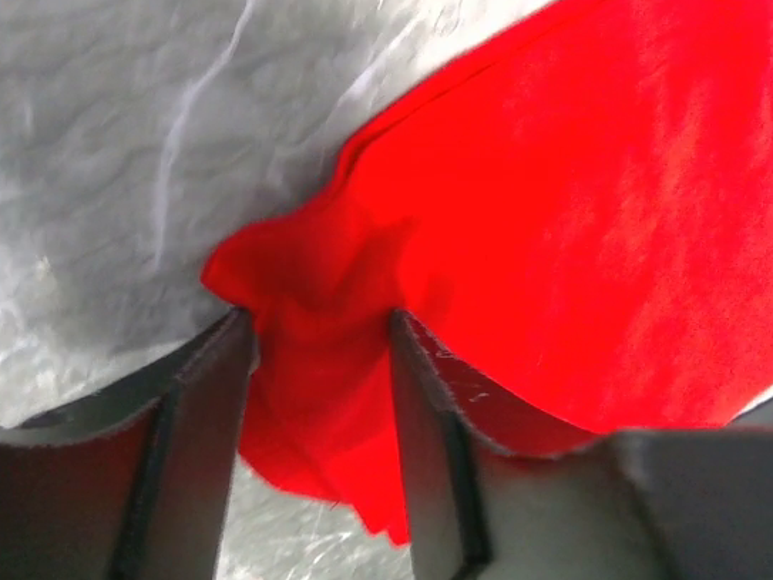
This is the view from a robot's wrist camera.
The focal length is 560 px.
Question: What's the range from the camera to the red cloth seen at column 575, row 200?
[a] 153 millimetres
[b] 227 millimetres
[c] 337 millimetres
Answer: [a] 153 millimetres

Question: left/right distance from the fingertips to the red cloth
[a] right by 70 millimetres
[b] left by 70 millimetres
Answer: [a] right by 70 millimetres

